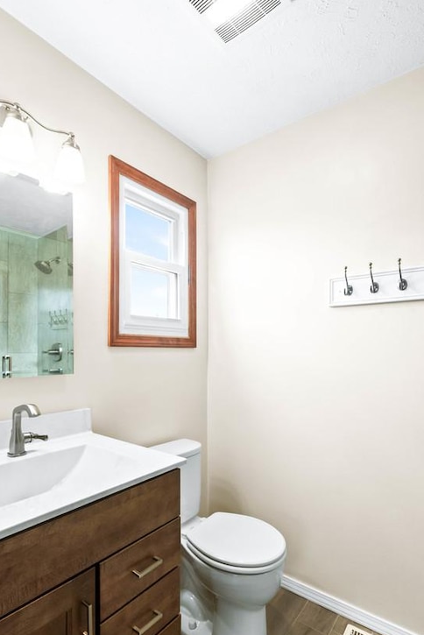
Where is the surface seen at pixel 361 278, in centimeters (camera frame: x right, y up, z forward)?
(70, 18, 171)

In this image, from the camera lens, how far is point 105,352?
5.27 ft

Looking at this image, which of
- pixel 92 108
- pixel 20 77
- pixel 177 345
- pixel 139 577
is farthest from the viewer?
pixel 177 345

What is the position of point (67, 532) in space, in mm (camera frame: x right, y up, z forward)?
(-337, -504, 792)

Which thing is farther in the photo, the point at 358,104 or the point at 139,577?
the point at 358,104

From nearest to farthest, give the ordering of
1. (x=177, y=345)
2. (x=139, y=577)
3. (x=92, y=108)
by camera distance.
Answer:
1. (x=139, y=577)
2. (x=92, y=108)
3. (x=177, y=345)

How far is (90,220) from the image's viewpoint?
1.59 metres

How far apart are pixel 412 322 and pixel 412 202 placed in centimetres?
53

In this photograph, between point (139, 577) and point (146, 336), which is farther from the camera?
point (146, 336)

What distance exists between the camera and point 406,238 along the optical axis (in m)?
1.62

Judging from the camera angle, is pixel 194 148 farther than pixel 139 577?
Yes

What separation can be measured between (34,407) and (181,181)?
1.53 metres

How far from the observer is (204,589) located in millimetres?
1503

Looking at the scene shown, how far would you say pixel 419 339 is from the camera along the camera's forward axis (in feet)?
5.12

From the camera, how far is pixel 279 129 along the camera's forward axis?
2.05 m

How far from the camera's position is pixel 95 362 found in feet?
5.12

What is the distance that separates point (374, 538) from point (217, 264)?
5.48 ft

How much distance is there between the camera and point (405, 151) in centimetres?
166

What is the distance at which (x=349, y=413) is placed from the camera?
1.71m

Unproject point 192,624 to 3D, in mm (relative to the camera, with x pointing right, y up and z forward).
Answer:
(-89, -1376, 1499)

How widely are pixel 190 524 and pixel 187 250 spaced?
147 cm

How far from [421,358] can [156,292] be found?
135 cm

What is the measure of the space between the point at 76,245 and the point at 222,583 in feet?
4.87
